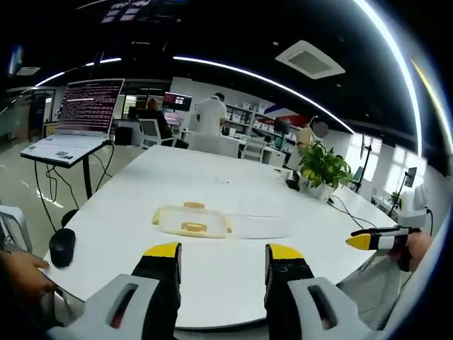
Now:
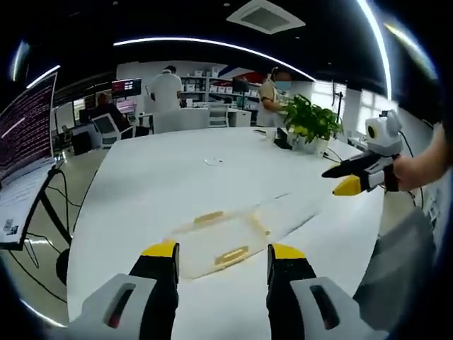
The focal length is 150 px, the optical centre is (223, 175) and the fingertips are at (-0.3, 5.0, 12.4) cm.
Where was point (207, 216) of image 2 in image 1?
[191, 203]
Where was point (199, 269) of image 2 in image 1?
[170, 229]
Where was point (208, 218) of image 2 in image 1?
[193, 206]
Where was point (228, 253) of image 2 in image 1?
[191, 223]
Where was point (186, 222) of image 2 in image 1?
[179, 205]
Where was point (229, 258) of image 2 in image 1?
[191, 228]
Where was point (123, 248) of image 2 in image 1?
[128, 212]
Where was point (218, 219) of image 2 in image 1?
[199, 210]
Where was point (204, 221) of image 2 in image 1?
[190, 207]
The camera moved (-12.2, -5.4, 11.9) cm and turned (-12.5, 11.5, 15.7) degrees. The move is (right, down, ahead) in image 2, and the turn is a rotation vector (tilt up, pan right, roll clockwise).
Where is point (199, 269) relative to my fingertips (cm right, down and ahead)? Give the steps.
Match in image 1: (170, 229)
Lens distortion: too large to triangulate
Estimated depth ≈ 20.7 cm
Right of the camera ≈ -4.0 cm
Down from the camera ≈ 15.2 cm
From the fingertips = (right, down, depth) - fingertips = (-4.0, 15.2, 20.7) - (-0.3, 5.0, 12.4) = (-3.7, 10.2, 8.3) cm
Would closing now pinch that exact spot? no
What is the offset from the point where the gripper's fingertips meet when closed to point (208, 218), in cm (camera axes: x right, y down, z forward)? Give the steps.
Match in image 1: (193, 206)
Lens distortion: small
Corrected for the turn = (193, 206) rotated by (12.5, -11.5, -15.7) degrees = (167, 185)
Disparity in x = 167 - 208 = -41 px
Pixels from centre = 167 - 223 = -56 px
Depth = (focal length * move right - pixels from centre * move ahead) / disparity = (150 * (-12.2) - (-56) * 11.9) / (-41) = (-1830 - (-666.4)) / (-41) = -1163.6 / (-41) = 28.4 cm
Right of the camera ≈ -3.0 cm
Down from the camera ≈ 8.3 cm
From the fingertips = (right, down, depth) - fingertips = (-3.0, 8.3, 28.4) - (-0.3, 5.0, 12.4) = (-2.7, 3.3, 16.0) cm
Would closing now pinch that exact spot? no
